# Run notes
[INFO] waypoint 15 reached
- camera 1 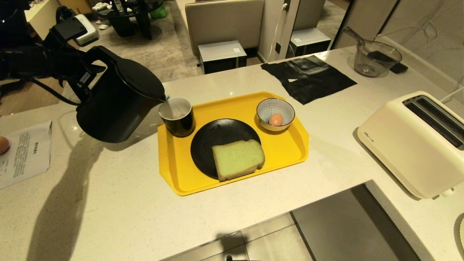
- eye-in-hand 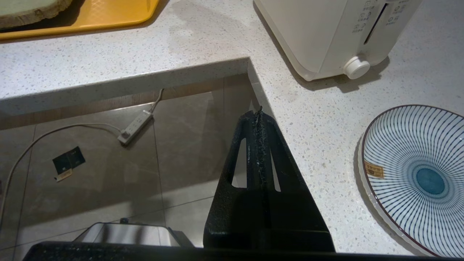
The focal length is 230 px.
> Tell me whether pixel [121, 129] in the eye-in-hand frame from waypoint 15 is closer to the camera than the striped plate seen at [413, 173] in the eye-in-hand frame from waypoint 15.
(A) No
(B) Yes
A
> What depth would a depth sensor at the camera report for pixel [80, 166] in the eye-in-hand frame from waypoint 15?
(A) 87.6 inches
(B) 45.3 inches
B
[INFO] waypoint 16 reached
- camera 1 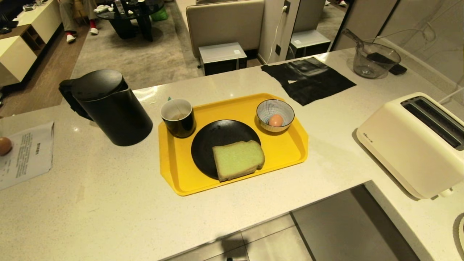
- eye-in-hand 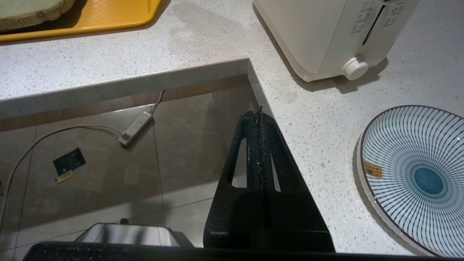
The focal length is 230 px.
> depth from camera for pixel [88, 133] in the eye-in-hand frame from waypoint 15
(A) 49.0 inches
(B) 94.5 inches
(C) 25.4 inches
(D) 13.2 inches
A
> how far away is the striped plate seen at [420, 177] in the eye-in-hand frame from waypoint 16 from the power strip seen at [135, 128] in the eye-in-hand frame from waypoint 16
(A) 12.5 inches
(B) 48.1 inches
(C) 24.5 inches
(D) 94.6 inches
B
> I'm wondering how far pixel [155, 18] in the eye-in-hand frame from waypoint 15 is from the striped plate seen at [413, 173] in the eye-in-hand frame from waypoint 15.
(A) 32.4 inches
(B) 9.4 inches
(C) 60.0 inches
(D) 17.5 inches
D
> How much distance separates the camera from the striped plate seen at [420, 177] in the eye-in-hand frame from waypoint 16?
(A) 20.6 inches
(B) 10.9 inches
B
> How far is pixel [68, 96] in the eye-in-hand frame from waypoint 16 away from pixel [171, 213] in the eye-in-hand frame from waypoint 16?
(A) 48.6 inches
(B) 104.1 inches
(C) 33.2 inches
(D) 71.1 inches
C
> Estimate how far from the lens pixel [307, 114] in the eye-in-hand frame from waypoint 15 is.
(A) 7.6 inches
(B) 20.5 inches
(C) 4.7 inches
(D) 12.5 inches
D
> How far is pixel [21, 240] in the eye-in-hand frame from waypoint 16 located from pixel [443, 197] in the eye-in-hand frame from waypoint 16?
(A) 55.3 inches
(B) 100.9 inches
A
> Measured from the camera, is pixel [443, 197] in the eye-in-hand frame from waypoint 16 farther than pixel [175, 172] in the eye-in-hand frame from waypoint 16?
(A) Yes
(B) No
B
